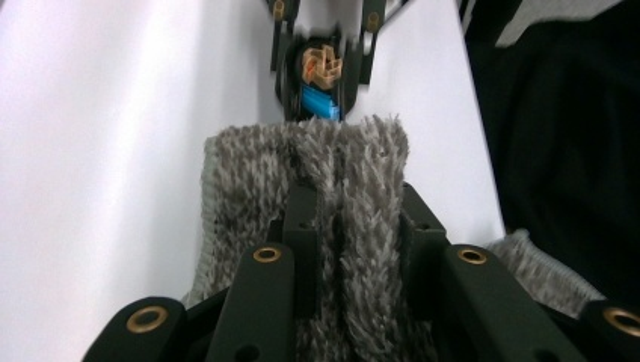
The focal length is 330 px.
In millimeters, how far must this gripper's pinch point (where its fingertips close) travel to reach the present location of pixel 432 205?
96

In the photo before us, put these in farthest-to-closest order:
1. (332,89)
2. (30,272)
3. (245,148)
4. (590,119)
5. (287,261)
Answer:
(590,119) → (30,272) → (332,89) → (245,148) → (287,261)

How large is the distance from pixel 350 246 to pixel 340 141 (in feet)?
0.090

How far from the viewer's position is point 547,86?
29.8 cm

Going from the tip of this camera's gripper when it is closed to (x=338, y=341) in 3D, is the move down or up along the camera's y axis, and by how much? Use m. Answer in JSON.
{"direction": "down", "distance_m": 0.033}

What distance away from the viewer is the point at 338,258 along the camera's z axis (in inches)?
3.26

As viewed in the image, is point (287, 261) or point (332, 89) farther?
point (332, 89)

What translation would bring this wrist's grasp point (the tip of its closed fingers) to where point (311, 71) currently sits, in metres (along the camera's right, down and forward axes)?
(-0.013, -0.056, 0.032)

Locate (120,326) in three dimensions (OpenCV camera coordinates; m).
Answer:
(-0.034, 0.025, 0.055)

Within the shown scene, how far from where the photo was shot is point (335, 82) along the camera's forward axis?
0.145 metres

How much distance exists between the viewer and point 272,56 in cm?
16.3

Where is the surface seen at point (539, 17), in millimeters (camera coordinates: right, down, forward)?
(745, -558, 1104)

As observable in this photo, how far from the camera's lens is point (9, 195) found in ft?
0.582

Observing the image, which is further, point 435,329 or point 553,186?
point 553,186

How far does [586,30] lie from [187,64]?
0.407 meters

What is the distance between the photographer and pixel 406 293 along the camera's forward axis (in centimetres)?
7.7

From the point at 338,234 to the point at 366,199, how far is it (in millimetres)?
12

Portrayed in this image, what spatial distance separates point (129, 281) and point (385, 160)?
0.513ft

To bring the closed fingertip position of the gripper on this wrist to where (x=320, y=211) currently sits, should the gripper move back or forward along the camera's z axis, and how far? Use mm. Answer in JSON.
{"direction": "back", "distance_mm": 29}

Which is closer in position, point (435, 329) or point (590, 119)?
point (435, 329)

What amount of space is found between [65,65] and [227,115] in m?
0.106

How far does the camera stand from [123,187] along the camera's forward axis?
18.3 cm

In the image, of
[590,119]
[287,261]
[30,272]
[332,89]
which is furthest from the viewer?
[590,119]

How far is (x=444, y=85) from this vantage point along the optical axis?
216 millimetres

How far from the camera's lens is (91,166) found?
185 millimetres

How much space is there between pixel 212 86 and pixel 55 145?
95 millimetres

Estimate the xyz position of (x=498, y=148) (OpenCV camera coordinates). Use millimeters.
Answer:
(164, -30, 299)
